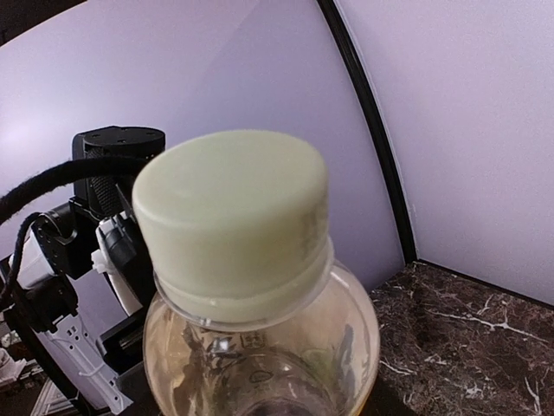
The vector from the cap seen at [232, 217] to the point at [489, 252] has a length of 69cm.
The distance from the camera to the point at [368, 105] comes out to 71cm.
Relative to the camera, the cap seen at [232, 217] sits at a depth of 7cm.
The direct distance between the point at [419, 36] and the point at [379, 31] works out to 12cm.
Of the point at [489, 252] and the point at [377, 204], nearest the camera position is the point at [489, 252].
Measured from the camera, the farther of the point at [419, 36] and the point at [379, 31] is the point at [379, 31].
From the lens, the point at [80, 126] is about 51cm away.
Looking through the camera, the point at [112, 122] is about 54cm away.
